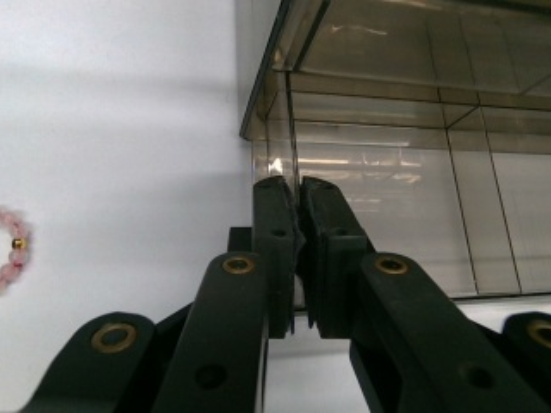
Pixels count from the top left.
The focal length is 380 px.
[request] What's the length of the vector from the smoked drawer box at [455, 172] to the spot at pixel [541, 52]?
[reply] 5.9 cm
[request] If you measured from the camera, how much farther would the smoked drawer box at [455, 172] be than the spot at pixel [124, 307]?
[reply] 3.8 cm
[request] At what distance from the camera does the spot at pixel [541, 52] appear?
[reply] 9.5 cm
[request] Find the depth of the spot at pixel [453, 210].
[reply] 14.4 cm
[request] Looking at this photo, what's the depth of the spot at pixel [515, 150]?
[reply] 15.6 cm
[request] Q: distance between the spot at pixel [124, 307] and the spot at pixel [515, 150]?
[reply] 16.1 cm
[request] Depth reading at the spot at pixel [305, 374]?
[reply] 11.7 cm
